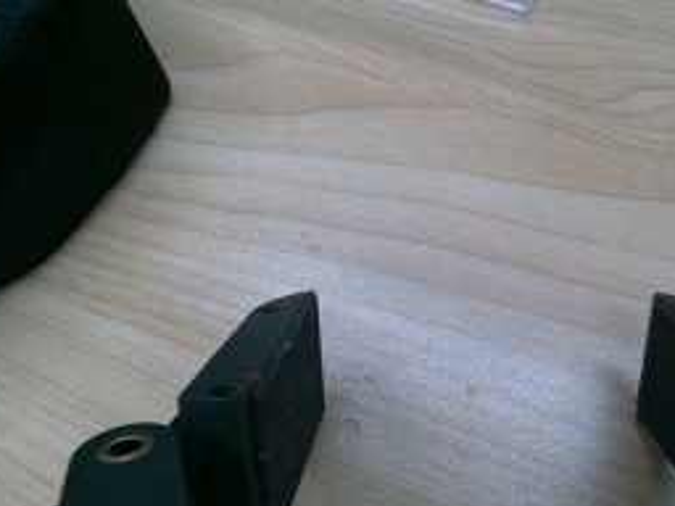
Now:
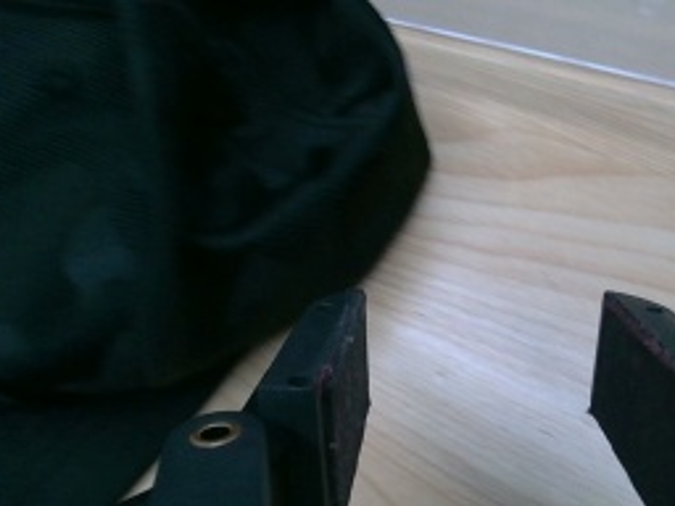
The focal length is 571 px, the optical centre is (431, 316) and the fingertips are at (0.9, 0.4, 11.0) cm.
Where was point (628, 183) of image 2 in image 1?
[423, 117]
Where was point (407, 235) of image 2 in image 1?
[126, 193]
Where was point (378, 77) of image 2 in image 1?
out of view
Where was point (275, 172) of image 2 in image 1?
out of view
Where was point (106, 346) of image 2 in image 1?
out of view
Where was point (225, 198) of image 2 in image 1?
out of view
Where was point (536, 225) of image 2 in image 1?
[301, 173]
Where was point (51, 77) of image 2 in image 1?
out of view
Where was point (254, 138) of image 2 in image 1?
out of view
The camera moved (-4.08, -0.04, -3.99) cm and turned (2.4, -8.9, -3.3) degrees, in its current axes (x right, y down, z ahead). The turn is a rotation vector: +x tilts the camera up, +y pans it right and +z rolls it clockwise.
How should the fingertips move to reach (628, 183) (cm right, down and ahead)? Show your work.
Same point in image 1: (423, 117)
Lens distortion: small
With the camera's turn undone = (423, 117) rotated by (-2.4, 8.9, 3.3) degrees = (523, 144)
Shift in x = 523 - 628 = -105 px
Pixels from centre = 523 - 431 = 92 px
Depth = (focal length × move right - pixels from centre × move ahead) / shift = (571 × (-4.08) - 92 × (-3.99)) / (-105) = (-2329.68 - (-367.08)) / (-105) = -1962.6 / (-105) = 18.7 cm
Right of the camera = (x - centre x) × depth / focal length = (628 - 431) × 18.7 / 571 = 6.5 cm
Down from the camera = (y - centre y) × depth / focal length = (183 - 316) × 18.7 / 571 = -4.4 cm
From the fingertips = (right, down, depth) - fingertips = (6.5, -4.4, 18.7) - (0.9, 0.4, 11.0) = (5.6, -4.8, 7.7) cm
Between the fingers? no
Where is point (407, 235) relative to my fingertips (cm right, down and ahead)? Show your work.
Same point in image 1: (126, 193)
Lens distortion: small
With the camera's turn undone = (126, 193) rotated by (-2.4, 8.9, 3.3) degrees = (240, 211)
Shift in x = 240 - 407 = -167 px
Pixels from centre = 240 - 431 = -191 px
Depth = (focal length × move right - pixels from centre × move ahead) / shift = (571 × (-4.08) - (-191) × (-3.99)) / (-167) = (-2329.68 - 762.09) / (-167) = -3091.77 / (-167) = 18.5 cm
Right of the camera = (x - centre x) × depth / focal length = (407 - 431) × 18.5 / 571 = -0.8 cm
Down from the camera = (y - centre y) × depth / focal length = (235 - 316) × 18.5 / 571 = -2.6 cm
From the fingertips = (right, down, depth) - fingertips = (-0.8, -2.6, 18.5) - (0.9, 0.4, 11.0) = (-1.7, -3.0, 7.5) cm
Between the fingers? no
